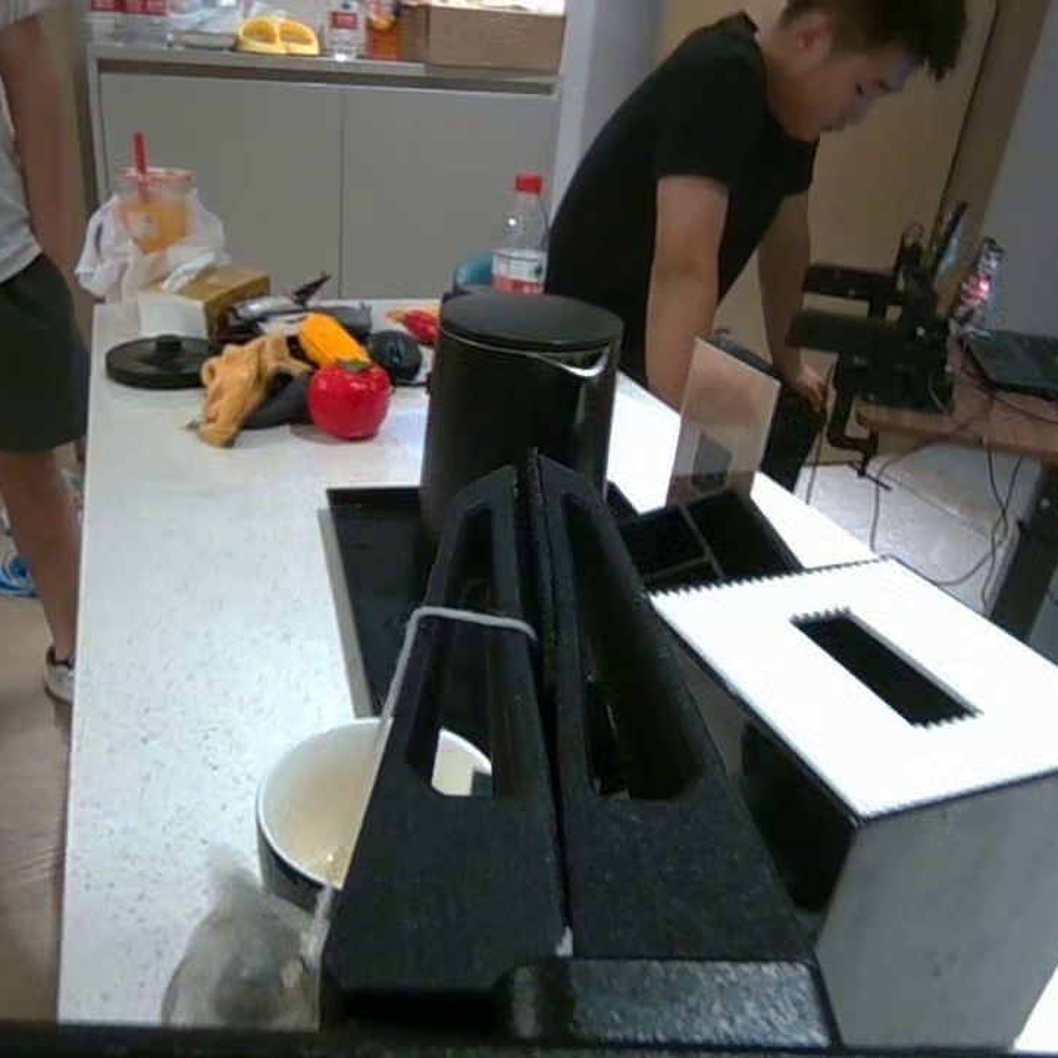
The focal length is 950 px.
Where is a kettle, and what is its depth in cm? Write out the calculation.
Position in the image: (525, 369)
Endpoints: (427, 410), (608, 431)
Size in the image = √((608 − 427)² + (431 − 410)²) = 182 px
Real size ≈ 11.4 cm
Depth = focal length × real size / size in the image = 950 × 11.4 / 182 = 59.5 cm
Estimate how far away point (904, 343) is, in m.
1.19
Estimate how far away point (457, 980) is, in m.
0.06
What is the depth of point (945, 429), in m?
1.14
